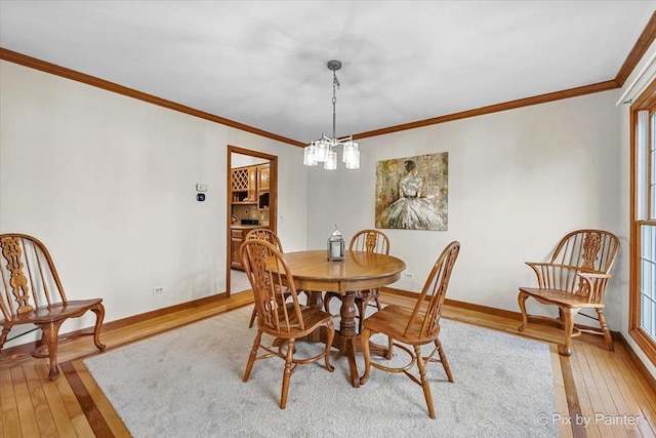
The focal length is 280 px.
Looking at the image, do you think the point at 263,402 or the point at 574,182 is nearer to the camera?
the point at 263,402

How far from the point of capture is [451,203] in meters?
3.55

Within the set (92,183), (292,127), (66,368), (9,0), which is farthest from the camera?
(292,127)

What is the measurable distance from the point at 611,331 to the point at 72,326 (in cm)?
491

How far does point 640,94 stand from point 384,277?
2415 millimetres

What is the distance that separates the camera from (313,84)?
272cm

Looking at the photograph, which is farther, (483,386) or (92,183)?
(92,183)

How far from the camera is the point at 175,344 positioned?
2459 mm

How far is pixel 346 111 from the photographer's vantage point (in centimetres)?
344

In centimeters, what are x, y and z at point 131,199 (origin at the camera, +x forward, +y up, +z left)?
(289, 20, 201)

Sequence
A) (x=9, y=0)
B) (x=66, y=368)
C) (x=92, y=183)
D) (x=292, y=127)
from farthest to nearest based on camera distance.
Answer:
(x=292, y=127)
(x=92, y=183)
(x=66, y=368)
(x=9, y=0)

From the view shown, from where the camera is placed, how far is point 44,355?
2010 mm

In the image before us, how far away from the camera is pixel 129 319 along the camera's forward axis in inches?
113

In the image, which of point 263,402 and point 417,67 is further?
point 417,67

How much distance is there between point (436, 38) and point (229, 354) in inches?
112

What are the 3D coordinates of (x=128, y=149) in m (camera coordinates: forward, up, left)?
(2.87, 0.71, 2.03)

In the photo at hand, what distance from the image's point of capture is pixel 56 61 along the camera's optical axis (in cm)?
233

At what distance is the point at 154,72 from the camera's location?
2.51 metres

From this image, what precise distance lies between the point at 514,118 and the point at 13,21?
431 cm

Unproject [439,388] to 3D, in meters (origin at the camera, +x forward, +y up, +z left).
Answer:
(1.85, -1.11, -0.73)

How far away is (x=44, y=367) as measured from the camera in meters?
2.07

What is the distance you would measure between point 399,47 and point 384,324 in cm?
198

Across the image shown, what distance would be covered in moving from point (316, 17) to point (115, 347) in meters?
2.99
